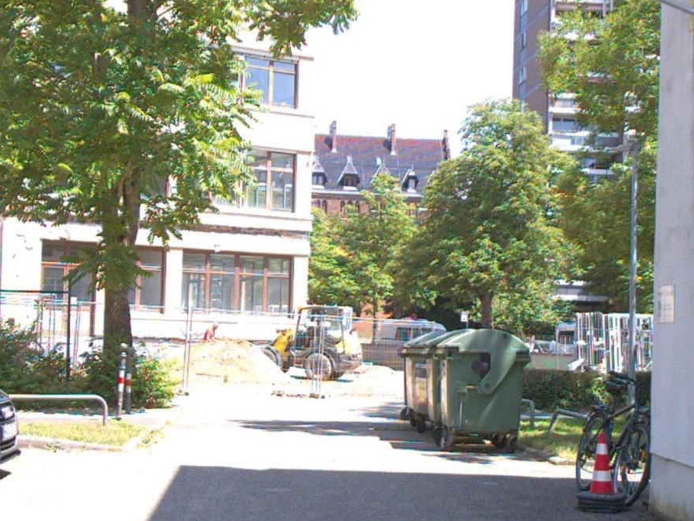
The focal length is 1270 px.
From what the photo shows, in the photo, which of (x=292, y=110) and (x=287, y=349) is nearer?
(x=287, y=349)

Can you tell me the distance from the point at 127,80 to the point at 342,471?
904 cm

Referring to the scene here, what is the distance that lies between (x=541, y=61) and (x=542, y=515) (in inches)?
572

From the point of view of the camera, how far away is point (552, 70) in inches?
892

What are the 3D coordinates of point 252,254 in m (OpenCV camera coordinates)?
(-3.97, -0.22, 53.02)

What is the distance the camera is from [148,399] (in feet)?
70.9

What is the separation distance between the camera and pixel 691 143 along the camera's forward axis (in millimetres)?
9778

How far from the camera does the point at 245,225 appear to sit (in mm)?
52305

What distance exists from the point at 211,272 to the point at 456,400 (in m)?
37.0

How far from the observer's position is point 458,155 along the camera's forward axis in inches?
2420

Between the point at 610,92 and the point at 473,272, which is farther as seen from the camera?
the point at 473,272

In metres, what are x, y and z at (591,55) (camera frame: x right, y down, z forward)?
(4.39, -3.50, 23.06)

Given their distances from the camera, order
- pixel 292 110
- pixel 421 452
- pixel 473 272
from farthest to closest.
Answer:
pixel 473 272
pixel 292 110
pixel 421 452

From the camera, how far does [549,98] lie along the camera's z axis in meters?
22.6

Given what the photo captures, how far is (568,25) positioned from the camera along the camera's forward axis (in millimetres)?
22662

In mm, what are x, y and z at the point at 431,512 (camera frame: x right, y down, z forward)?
(678, 1921, 10109)

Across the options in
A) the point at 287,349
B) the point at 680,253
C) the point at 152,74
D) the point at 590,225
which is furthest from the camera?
the point at 287,349

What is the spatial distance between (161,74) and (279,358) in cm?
2555

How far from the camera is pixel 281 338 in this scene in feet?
146

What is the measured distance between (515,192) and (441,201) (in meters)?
4.18

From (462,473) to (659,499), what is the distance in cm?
284

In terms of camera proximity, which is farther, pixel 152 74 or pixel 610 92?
pixel 610 92

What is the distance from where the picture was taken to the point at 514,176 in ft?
206
